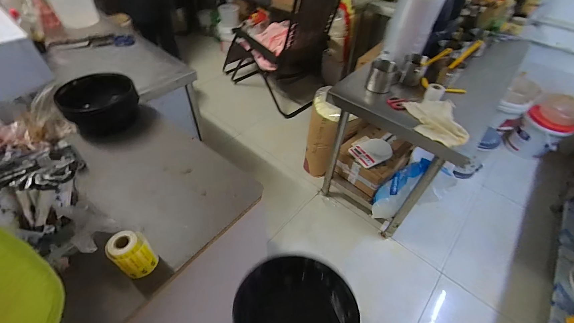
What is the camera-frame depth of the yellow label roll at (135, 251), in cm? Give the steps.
Edge pixels: (113, 235), (152, 271)
True span parallel to the image plane ≈ 11.4 cm
Span in pixels = √((152 − 113)² + (271 − 235)²) = 53 px
Focal length ≈ 270 px
Depth = focal length × true span / span in pixels = 270 × 11.4 / 53 = 58.1 cm
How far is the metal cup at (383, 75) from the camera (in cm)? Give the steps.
Edge pixels: (386, 59), (376, 93)
True span parallel to the image plane ≈ 15.6 cm
Span in pixels = √((386 − 376)² + (93 − 59)²) = 35 px
Depth = focal length × true span / span in pixels = 270 × 15.6 / 35 = 120.3 cm
